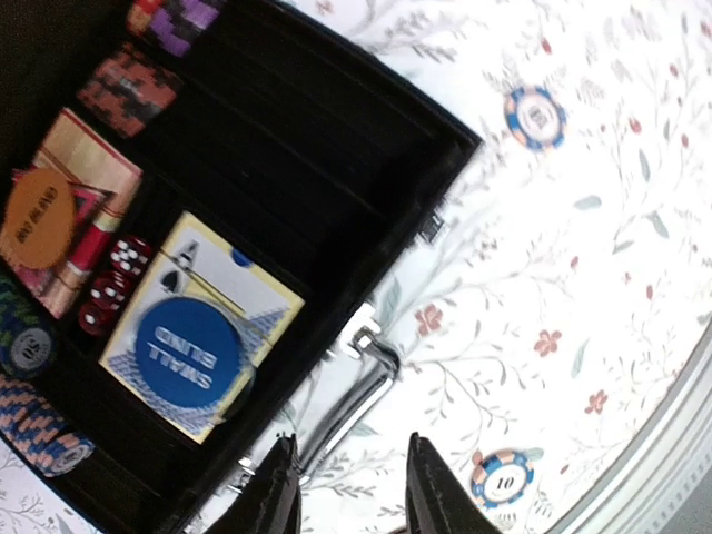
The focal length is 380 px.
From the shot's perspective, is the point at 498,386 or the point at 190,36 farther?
the point at 498,386

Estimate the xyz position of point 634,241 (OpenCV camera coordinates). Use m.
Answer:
(0.177, -0.012, 0.193)

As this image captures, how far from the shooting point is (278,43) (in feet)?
0.521

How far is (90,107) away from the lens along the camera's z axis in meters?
0.143

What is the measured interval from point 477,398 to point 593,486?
5.28 inches

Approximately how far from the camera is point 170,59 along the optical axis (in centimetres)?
15.3

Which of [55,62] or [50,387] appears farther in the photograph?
[50,387]

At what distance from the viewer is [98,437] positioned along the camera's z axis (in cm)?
16.2

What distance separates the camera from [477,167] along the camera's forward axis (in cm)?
18.6

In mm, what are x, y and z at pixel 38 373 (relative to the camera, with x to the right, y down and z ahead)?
(-178, 63, 157)

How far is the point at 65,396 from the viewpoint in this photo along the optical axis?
0.536ft

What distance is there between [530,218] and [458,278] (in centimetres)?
5.2

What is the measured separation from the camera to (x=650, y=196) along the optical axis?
192 mm

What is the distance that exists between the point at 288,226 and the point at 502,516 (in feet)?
0.734

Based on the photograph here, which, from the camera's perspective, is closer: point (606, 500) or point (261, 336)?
point (261, 336)

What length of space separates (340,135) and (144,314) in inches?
4.76

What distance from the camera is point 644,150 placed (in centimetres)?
19.1
